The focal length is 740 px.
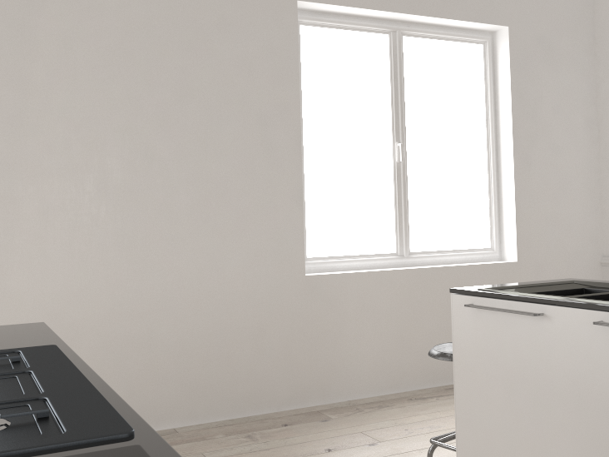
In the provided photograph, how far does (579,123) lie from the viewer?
18.8ft

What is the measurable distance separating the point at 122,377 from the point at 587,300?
2817mm

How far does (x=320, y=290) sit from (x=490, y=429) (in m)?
2.23

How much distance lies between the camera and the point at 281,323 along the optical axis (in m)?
4.64

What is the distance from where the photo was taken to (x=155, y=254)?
4307 millimetres

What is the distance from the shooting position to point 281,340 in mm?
4634

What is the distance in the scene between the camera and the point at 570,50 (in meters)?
5.69

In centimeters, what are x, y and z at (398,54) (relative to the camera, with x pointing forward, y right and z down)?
(521, 68, -125)

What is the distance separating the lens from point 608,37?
568cm

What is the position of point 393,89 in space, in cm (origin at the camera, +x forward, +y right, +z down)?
(520, 64, -99)

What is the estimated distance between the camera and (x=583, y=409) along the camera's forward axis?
87.1 inches

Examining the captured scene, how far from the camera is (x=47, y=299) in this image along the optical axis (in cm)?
406

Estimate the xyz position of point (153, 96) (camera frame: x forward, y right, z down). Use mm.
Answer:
(4306, -878, -767)

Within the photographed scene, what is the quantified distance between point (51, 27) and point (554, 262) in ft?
12.8

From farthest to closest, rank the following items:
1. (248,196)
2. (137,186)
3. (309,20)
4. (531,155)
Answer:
(531,155), (309,20), (248,196), (137,186)

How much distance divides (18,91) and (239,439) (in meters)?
2.22

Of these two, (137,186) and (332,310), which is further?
(332,310)

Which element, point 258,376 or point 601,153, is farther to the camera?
point 601,153

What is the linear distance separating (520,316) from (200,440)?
2.21 metres

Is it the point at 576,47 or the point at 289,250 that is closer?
the point at 289,250

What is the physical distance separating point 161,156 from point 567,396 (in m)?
2.80

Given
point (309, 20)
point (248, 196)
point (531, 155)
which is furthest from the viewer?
point (531, 155)

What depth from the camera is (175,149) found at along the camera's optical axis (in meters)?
4.36
